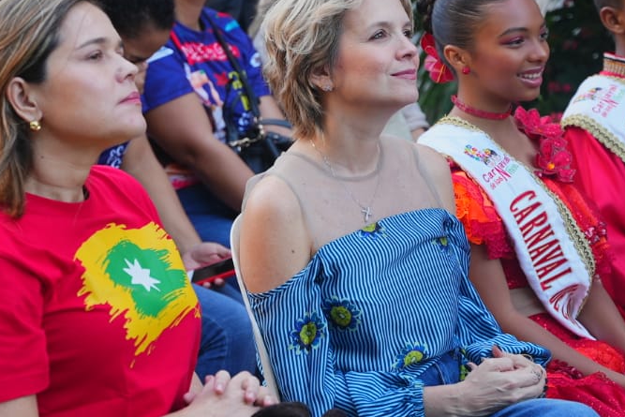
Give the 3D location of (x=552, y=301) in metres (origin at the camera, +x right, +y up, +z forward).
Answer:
(0.61, -0.24, 3.90)

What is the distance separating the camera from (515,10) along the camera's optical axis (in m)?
3.99

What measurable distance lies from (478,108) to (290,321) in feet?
3.62

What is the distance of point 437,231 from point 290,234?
37 cm

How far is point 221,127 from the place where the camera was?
4.70m

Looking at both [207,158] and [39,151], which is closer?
[39,151]

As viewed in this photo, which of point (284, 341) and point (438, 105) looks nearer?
point (284, 341)

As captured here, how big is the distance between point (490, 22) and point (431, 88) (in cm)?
199

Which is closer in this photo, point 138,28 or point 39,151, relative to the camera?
point 39,151

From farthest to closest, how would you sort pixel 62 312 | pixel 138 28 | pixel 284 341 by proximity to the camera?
pixel 138 28 → pixel 284 341 → pixel 62 312

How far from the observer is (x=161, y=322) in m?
2.75

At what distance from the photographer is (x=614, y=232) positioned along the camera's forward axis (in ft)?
14.2

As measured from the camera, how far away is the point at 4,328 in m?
2.51

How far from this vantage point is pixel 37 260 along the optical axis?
262 centimetres

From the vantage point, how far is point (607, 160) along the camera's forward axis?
172 inches

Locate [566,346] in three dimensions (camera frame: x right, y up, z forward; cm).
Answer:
(63, -34, 380)

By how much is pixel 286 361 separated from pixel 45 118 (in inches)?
30.2

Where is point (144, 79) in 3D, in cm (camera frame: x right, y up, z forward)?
(-50, 38, 443)

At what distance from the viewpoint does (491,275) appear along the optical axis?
3.79 metres

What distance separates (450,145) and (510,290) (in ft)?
1.32

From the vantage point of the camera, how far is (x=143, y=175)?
4250 mm

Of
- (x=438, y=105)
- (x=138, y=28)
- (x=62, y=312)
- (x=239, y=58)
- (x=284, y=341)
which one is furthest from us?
(x=438, y=105)

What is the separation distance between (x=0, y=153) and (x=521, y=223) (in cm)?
155
